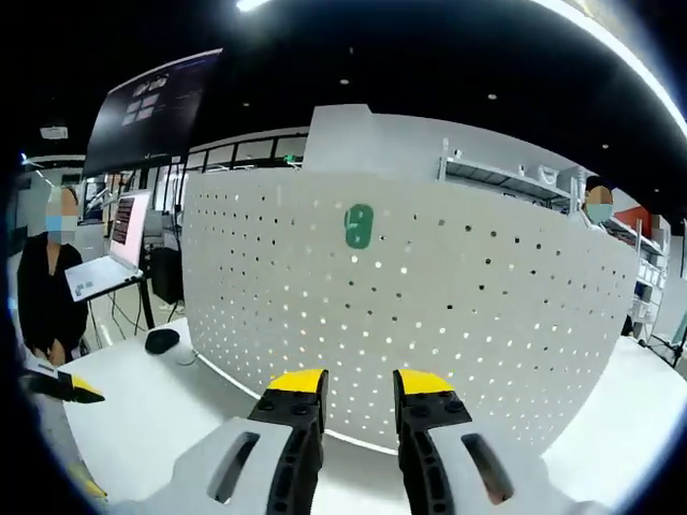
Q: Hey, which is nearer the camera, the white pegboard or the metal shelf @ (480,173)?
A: The white pegboard, I think.
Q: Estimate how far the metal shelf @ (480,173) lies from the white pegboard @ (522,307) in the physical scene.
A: Looks like 231.4 centimeters.
